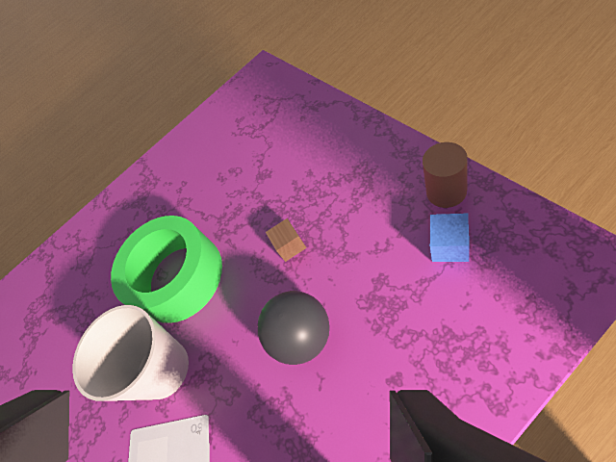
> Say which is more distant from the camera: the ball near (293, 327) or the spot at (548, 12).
The spot at (548, 12) is further away.
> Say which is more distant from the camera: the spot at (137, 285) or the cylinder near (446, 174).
The spot at (137, 285) is further away.
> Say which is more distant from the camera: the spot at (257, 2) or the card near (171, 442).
The spot at (257, 2) is further away.
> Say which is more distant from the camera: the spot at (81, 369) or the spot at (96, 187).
The spot at (96, 187) is further away.
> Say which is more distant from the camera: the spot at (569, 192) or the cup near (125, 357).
The spot at (569, 192) is further away.
